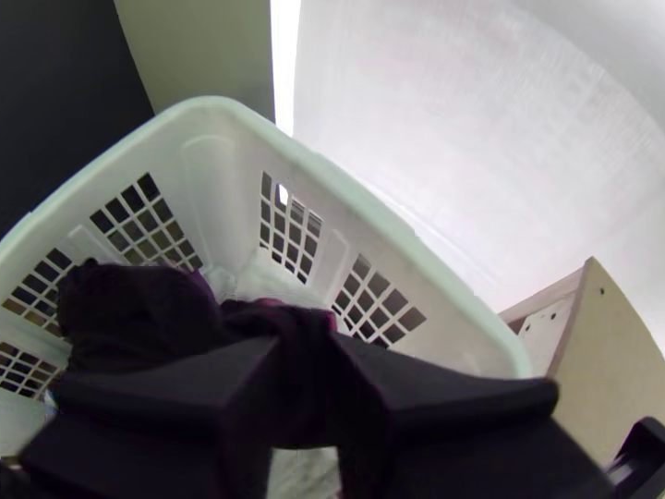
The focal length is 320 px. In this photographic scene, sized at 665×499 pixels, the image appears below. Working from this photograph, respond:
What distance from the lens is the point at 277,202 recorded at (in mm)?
315

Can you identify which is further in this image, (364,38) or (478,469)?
(364,38)

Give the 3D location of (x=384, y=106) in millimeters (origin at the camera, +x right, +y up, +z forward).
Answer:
(64, 167, 345)

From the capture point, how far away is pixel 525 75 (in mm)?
211

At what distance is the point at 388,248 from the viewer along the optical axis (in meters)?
0.235

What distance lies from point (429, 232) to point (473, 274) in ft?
0.299

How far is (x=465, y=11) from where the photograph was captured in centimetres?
20.1

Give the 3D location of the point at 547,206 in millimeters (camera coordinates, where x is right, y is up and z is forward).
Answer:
(236, 47, 289)

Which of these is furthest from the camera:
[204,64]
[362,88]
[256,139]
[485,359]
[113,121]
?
[113,121]

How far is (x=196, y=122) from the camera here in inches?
11.12

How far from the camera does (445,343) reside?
0.244 metres

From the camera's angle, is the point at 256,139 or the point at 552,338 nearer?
the point at 552,338

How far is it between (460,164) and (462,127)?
0.048m

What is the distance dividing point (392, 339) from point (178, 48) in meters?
0.615

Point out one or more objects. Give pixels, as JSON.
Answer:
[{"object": "shirt", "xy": [284, 324]}]

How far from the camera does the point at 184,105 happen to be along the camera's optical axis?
0.899 feet

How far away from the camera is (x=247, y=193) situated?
0.338 m

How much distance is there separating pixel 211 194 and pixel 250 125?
115mm
